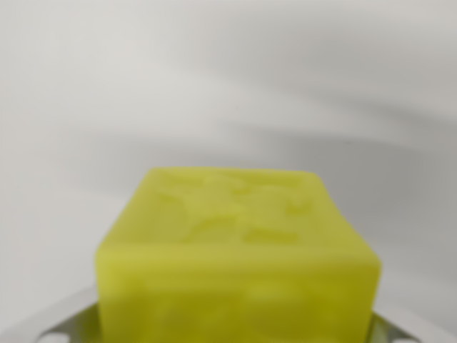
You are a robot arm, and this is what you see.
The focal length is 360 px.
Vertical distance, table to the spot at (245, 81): 0.0 in
